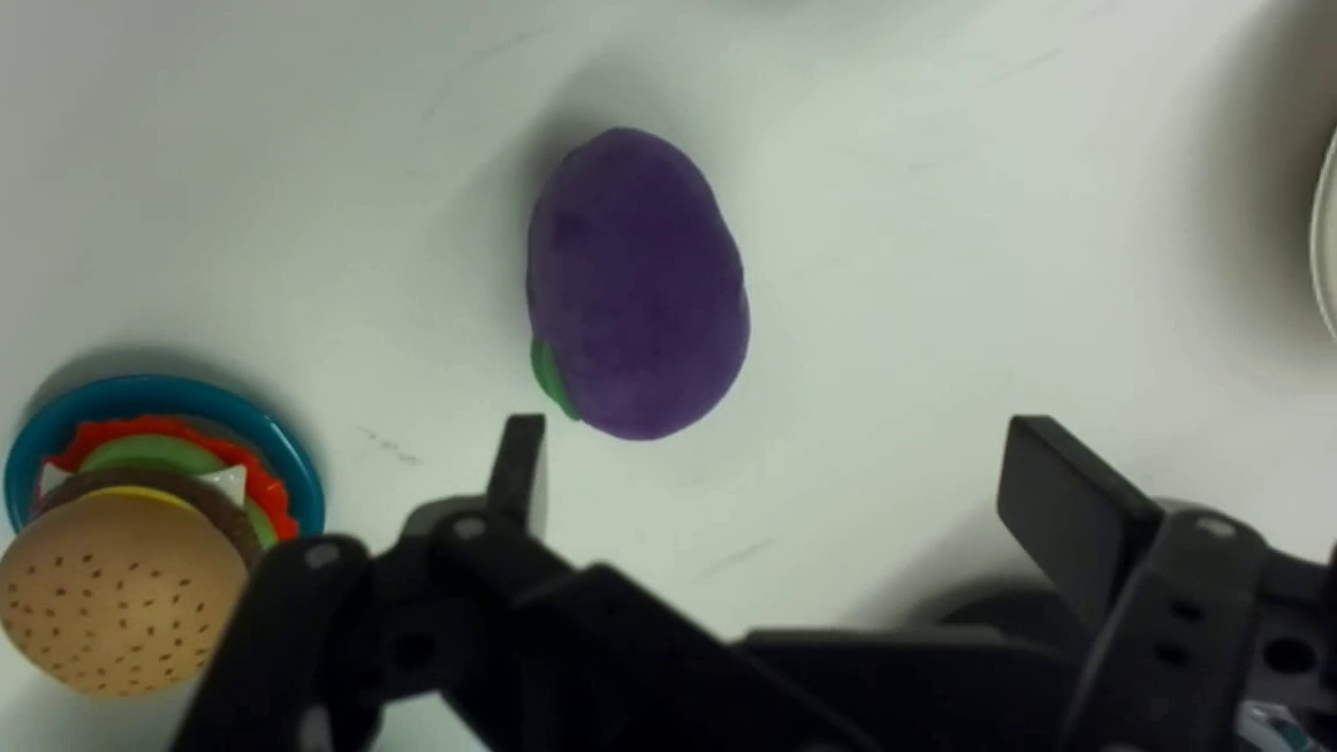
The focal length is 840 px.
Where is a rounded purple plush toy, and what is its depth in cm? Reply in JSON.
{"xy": [638, 301], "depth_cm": 21.1}
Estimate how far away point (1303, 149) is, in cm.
28.6
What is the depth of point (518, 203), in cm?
26.6
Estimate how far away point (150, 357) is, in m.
0.273
